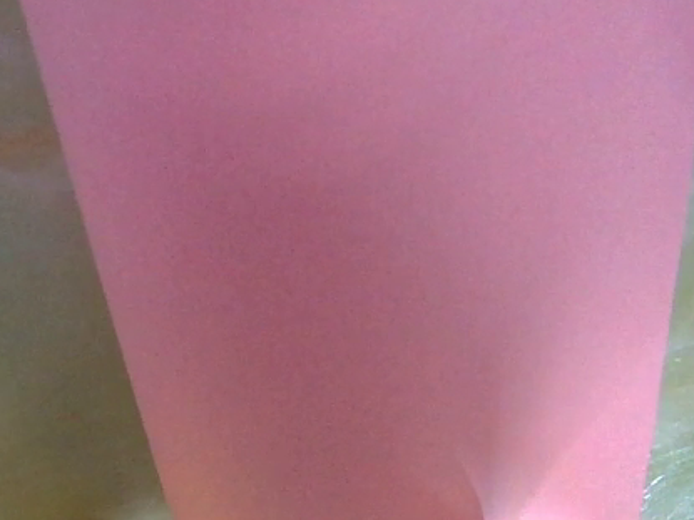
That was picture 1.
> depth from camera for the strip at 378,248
3.3 inches
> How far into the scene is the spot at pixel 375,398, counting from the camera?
3.6 inches
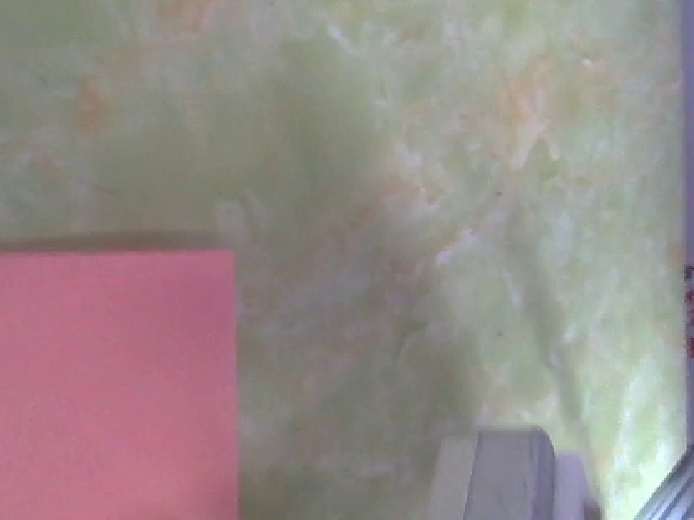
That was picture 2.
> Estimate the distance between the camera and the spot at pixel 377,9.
10.7 inches
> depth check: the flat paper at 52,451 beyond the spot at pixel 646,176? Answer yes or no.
no
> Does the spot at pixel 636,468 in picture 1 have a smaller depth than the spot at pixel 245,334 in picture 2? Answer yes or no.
yes
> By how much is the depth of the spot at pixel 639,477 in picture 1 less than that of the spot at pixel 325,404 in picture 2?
4.5 inches
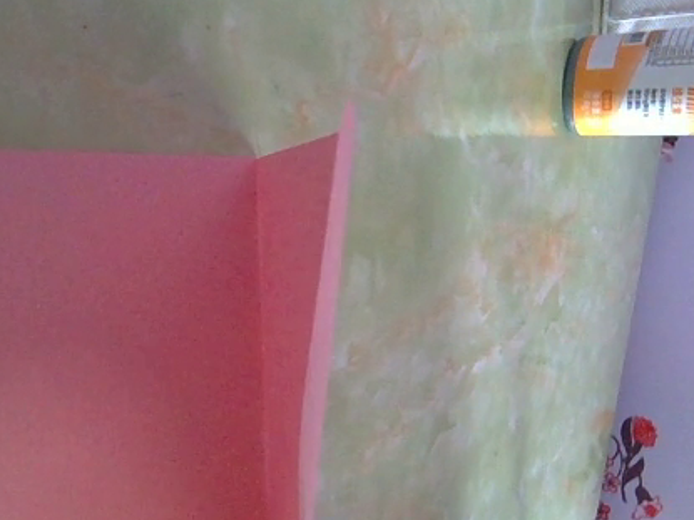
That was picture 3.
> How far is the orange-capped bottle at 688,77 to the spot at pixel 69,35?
12.3 inches
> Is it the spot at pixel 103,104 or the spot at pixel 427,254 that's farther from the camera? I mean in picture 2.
the spot at pixel 427,254
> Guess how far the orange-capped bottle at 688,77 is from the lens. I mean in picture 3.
13.4 inches
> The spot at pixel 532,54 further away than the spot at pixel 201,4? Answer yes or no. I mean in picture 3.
yes
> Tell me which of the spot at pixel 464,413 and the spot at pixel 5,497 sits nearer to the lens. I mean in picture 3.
the spot at pixel 5,497
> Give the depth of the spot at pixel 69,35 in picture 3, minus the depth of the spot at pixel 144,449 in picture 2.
-2.5 inches
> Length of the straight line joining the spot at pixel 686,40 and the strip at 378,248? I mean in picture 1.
2.1 inches
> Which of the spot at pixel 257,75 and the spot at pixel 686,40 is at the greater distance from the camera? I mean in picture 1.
the spot at pixel 686,40
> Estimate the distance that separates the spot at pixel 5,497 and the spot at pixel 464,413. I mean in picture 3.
8.9 inches
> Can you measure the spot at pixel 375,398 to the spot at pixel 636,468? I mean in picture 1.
2.6 inches
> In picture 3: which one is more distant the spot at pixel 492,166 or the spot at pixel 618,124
the spot at pixel 618,124
